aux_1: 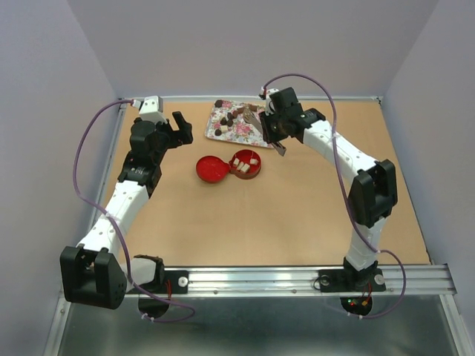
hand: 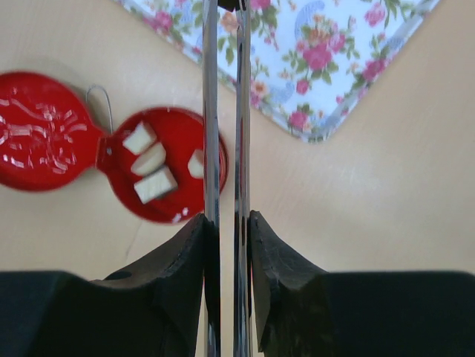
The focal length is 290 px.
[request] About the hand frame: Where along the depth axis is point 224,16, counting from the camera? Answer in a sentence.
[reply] Looking through the camera, point 224,16 is about 27.3 centimetres away.
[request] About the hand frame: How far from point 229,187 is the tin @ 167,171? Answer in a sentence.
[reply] The straight-line distance between the tin @ 167,171 and point 229,187 is 6.4 centimetres.
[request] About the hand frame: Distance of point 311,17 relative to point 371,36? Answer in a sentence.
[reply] The vector from point 371,36 to point 311,17 has a length of 5.8 centimetres.
